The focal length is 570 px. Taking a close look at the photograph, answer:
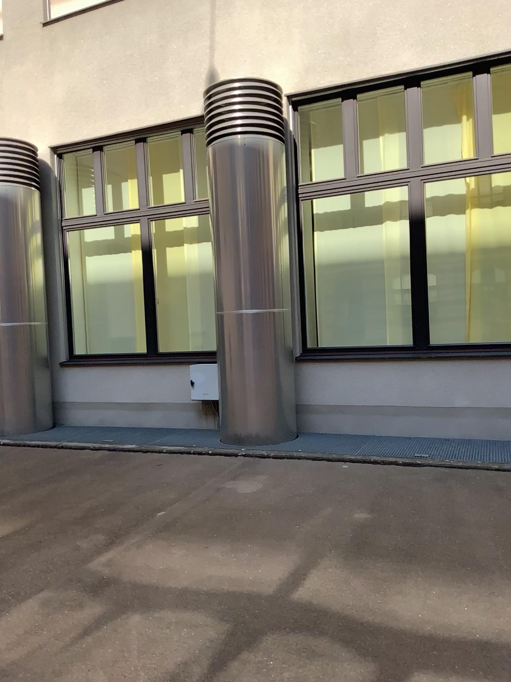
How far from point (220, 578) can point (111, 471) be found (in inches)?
89.7

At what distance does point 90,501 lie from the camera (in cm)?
418

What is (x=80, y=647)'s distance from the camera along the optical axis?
92.7 inches

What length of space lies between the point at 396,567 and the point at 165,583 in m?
1.18

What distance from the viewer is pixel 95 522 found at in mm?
3758

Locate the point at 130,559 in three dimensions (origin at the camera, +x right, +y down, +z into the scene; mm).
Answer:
(-704, 1230, 3164)

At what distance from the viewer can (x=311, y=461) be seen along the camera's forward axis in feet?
16.1

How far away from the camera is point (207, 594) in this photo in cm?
274

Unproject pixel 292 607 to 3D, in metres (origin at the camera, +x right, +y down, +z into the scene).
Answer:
(0.16, 1.22, 2.58)

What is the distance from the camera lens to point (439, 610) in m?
2.50

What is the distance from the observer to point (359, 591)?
2686 millimetres

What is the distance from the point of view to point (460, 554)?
3.02 meters

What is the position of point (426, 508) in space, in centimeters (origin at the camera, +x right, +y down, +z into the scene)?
(109, 110, 366)

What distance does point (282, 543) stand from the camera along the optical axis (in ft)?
10.7
